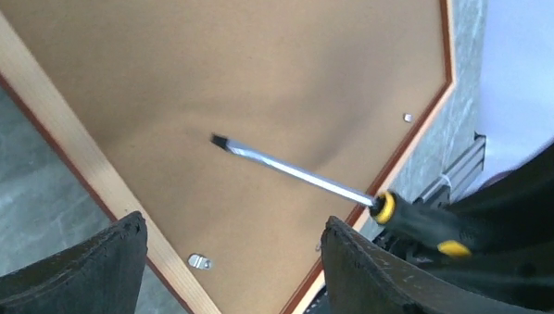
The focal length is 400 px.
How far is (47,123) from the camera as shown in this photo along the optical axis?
0.544ft

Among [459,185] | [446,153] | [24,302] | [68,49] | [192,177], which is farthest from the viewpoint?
[459,185]

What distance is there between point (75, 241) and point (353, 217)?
0.889ft

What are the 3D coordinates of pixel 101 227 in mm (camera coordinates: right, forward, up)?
(-96, 210, -38)

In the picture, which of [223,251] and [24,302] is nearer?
[24,302]

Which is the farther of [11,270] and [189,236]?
[189,236]

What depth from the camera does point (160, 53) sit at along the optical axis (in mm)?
211

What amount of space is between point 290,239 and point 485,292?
15.4 centimetres

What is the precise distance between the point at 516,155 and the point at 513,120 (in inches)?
2.55

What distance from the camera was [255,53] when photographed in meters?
0.263

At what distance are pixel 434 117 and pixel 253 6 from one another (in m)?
0.328

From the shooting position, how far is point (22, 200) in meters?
0.177

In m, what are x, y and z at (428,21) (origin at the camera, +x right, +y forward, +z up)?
(0.166, 0.457, 0.149)

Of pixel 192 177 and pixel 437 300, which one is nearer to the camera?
pixel 437 300

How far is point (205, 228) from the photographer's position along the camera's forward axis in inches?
10.00

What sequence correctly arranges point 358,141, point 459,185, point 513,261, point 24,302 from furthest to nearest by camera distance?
point 459,185, point 358,141, point 513,261, point 24,302

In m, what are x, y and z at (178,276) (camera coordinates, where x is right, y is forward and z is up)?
(-0.059, 0.233, -0.072)

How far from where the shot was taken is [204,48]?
23.2 centimetres

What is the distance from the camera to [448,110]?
58.9cm

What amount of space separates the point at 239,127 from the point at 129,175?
0.082 m

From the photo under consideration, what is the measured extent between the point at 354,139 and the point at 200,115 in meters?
0.185

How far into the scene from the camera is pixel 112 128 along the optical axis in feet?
0.643

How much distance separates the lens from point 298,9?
0.942 ft
